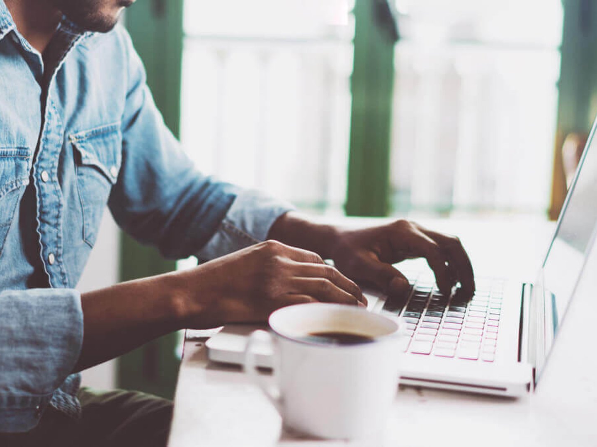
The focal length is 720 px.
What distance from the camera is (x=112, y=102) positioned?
42.7 inches

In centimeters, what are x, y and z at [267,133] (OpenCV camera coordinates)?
(-10, -30, 236)

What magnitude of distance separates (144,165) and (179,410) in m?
0.68

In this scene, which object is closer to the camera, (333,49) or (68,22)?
(68,22)

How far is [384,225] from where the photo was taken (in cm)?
98

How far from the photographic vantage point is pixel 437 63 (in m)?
2.30

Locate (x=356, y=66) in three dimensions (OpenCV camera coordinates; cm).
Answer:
(17, -46, 209)

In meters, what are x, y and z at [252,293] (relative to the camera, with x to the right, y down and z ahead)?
(-0.05, 0.07, 0.70)

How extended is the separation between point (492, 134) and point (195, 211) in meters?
1.52

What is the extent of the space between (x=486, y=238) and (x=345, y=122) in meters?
0.97

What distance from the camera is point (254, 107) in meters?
2.35

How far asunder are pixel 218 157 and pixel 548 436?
1899mm

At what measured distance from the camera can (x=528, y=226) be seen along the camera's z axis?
1.42 meters

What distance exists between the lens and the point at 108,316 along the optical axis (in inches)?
26.6

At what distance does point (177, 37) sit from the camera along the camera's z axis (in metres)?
2.08

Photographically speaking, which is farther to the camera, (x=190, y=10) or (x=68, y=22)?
(x=190, y=10)

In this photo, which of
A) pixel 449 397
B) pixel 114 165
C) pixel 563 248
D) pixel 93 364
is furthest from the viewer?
pixel 114 165

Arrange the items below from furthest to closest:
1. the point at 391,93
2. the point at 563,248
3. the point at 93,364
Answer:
the point at 391,93 → the point at 563,248 → the point at 93,364

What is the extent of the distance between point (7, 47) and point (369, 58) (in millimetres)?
1379

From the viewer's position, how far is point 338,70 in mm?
2257

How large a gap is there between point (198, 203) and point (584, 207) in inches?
22.9

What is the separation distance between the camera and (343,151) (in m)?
2.22

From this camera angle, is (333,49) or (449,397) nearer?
(449,397)
